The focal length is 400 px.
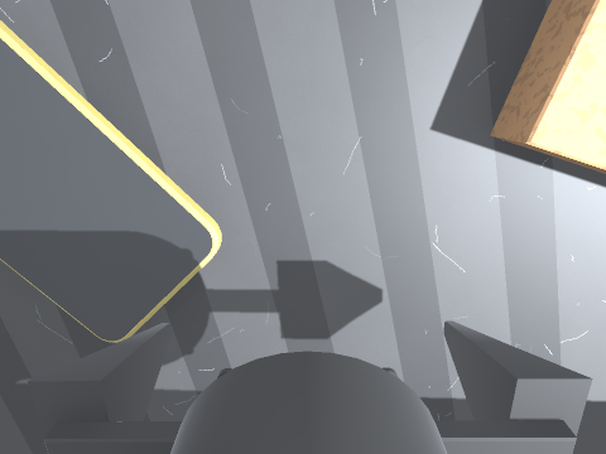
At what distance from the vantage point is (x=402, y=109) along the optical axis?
0.142 metres

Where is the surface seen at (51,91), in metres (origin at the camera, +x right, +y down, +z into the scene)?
(-0.087, -0.047, 0.137)

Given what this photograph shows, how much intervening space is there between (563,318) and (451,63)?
113 millimetres

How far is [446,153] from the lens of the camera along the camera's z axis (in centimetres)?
14.6

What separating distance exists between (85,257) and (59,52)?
0.076 metres

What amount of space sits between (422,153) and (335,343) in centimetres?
8.8

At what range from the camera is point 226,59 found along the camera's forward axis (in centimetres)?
13.9

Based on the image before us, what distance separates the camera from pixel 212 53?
5.46 inches

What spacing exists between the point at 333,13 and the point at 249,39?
1.18 inches

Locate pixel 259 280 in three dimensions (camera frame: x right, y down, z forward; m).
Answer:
(-0.018, 0.022, 0.165)

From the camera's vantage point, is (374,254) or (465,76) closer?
(465,76)

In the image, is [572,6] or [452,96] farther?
[452,96]

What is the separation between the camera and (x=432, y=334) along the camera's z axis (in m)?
0.170

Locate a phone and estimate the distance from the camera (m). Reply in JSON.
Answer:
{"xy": [38, 170], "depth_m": 0.146}

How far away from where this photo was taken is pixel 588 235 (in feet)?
0.504

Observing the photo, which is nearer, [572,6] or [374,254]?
[572,6]

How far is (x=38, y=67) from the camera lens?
0.444 feet

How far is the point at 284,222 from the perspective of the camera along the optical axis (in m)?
0.157
